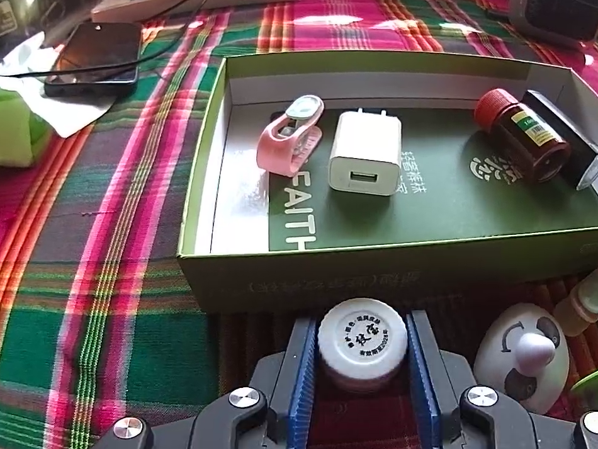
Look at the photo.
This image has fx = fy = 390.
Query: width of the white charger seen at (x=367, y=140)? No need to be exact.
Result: 3cm
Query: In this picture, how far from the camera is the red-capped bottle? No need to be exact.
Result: 19cm
